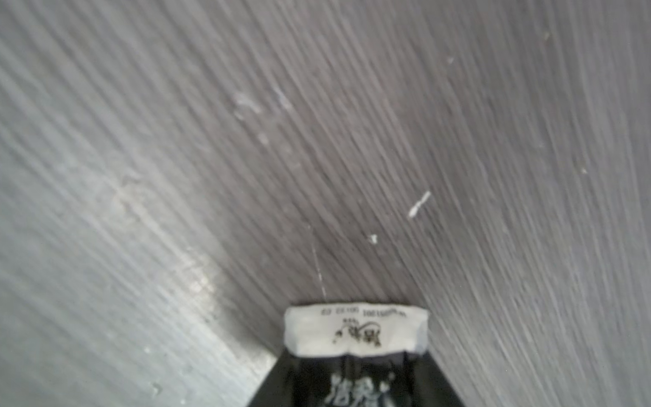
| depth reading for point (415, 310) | 3.8 inches |
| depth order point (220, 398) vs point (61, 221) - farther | point (220, 398) |
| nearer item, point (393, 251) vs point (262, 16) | point (262, 16) |
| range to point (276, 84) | 2.9 inches |
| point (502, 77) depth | 3.1 inches |
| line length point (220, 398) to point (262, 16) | 4.2 inches |
